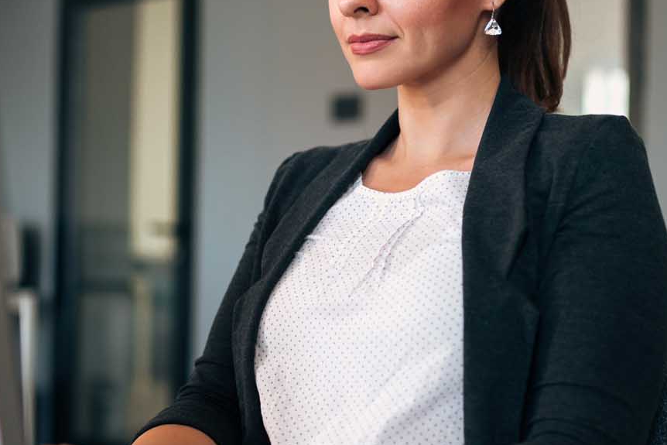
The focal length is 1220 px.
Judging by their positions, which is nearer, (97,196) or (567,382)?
(567,382)

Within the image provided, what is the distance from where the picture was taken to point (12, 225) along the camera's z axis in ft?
18.1

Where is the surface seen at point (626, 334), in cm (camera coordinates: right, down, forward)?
(27, 10, 110)

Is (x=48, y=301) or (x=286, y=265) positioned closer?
(x=286, y=265)

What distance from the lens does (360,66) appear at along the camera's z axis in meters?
1.48

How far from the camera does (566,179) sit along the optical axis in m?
1.25

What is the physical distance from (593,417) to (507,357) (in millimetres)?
163

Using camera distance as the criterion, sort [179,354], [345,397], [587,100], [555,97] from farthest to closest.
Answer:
1. [179,354]
2. [587,100]
3. [555,97]
4. [345,397]

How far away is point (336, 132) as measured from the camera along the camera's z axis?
15.3ft

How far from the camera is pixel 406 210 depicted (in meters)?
1.40

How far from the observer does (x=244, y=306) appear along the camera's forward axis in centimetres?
143

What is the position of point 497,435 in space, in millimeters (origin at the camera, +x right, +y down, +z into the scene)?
(159, 207, 1178)

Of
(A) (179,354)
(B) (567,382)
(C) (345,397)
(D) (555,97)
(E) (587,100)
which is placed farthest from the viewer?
(A) (179,354)

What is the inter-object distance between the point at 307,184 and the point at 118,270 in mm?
4118

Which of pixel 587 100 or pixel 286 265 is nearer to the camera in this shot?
pixel 286 265

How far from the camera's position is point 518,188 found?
49.6 inches

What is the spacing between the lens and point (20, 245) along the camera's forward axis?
5743 mm

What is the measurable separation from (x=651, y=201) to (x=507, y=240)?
0.49ft

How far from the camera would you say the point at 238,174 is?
16.3 feet

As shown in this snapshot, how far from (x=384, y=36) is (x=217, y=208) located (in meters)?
3.66

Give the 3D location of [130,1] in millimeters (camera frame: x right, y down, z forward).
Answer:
(-898, -979, 5484)

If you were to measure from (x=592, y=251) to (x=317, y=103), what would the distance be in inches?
141

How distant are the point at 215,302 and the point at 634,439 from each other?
4072 mm
